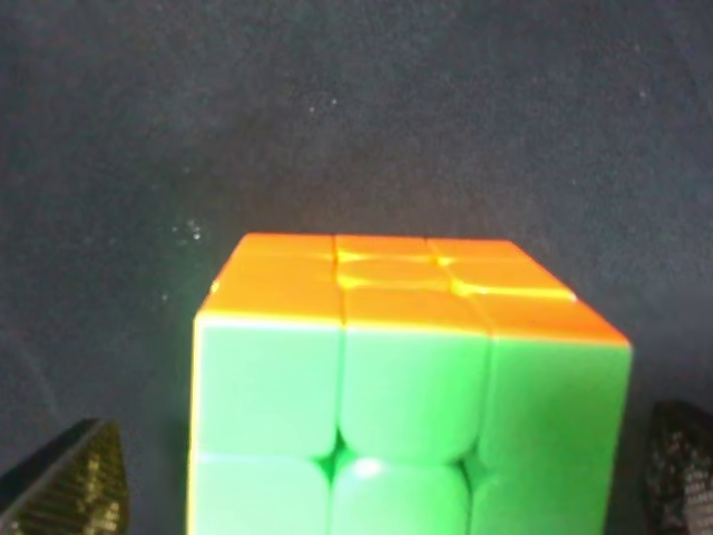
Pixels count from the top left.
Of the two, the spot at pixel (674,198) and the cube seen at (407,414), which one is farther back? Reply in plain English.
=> Between the spot at pixel (674,198) and the cube seen at (407,414), the one lying at greater depth is the spot at pixel (674,198).
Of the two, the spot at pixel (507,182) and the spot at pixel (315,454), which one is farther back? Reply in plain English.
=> Between the spot at pixel (507,182) and the spot at pixel (315,454), the one lying at greater depth is the spot at pixel (507,182).
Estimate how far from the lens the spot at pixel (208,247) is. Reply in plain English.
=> In camera coordinates, the spot at pixel (208,247) has a depth of 13.6 centimeters.
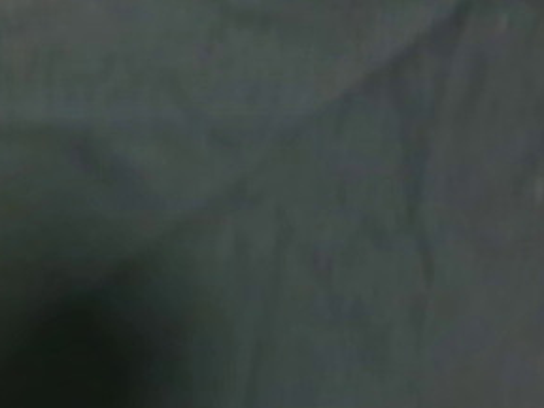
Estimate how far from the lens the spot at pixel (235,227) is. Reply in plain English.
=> In camera coordinates, the spot at pixel (235,227) has a depth of 40.2 centimeters.
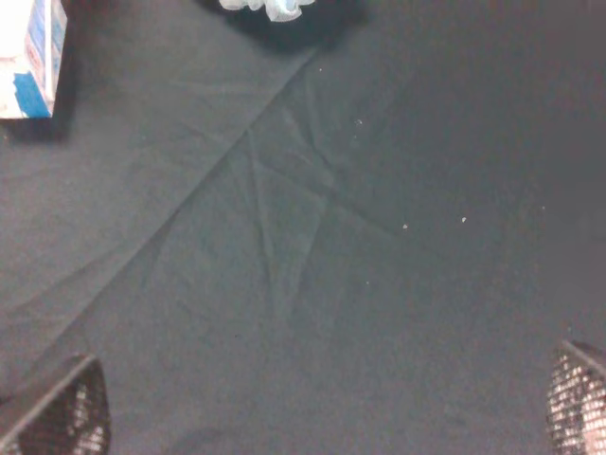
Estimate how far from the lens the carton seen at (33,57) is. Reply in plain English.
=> In camera coordinates, the carton seen at (33,57) has a depth of 40.1 centimeters.
